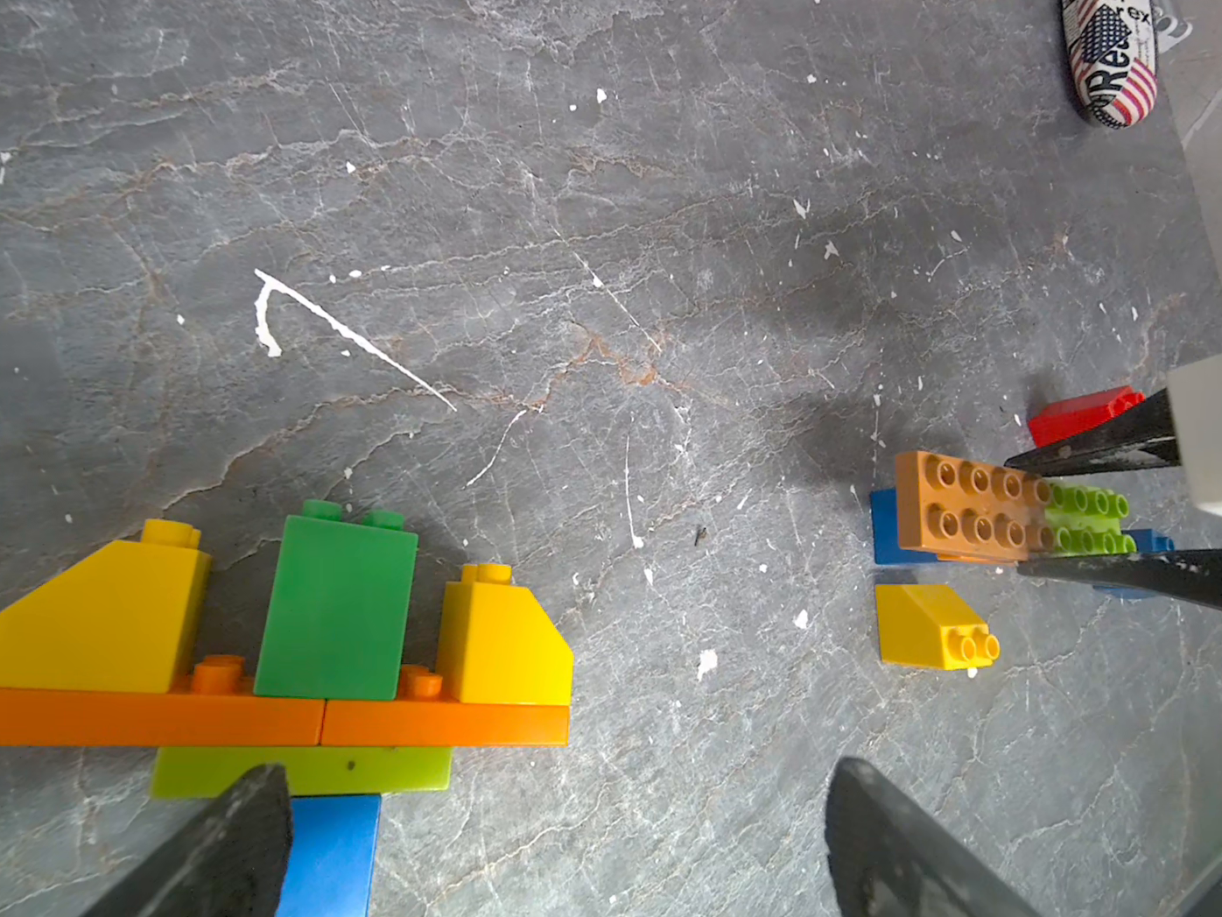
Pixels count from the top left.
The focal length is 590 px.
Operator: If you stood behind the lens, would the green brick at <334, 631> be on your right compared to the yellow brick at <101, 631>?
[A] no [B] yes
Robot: B
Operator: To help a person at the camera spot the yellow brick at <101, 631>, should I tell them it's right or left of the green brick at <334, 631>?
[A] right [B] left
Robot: B
